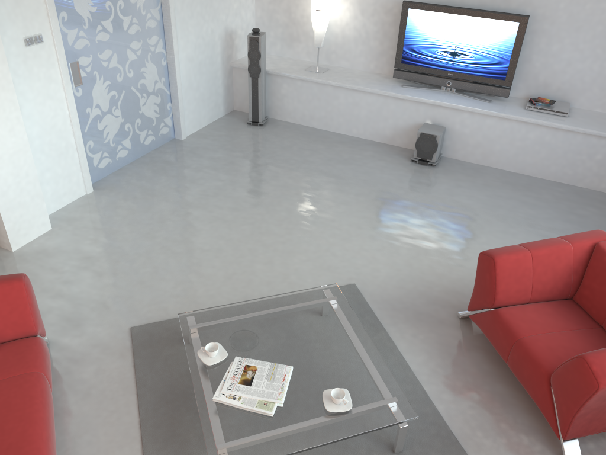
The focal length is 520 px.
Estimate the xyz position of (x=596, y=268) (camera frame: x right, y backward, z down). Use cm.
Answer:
(189, -338, 26)

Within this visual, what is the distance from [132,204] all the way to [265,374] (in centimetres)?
273

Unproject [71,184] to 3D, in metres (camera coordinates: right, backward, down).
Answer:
(-2.19, -4.95, -0.40)

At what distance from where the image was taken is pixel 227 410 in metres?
2.76

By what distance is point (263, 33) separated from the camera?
20.7 feet

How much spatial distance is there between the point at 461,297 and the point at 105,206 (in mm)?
3316

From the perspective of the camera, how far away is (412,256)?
14.7 ft

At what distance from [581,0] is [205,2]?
4.04m

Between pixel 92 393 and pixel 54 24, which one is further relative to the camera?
pixel 54 24

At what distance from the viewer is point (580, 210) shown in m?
5.25

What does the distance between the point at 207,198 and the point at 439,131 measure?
2.67 m

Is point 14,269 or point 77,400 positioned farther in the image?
point 14,269

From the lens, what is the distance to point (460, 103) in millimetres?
5847

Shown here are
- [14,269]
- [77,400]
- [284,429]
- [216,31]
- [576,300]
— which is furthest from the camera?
[216,31]

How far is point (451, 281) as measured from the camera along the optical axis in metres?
4.21

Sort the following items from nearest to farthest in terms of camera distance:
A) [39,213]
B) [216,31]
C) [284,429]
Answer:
[284,429] < [39,213] < [216,31]

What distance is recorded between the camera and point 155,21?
5518mm

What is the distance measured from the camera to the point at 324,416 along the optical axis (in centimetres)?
275

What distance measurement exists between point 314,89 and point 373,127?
0.88 meters

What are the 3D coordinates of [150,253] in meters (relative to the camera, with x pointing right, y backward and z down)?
(-1.27, -4.38, 0.21)

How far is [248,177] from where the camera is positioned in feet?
18.3

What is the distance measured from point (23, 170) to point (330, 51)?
13.5ft
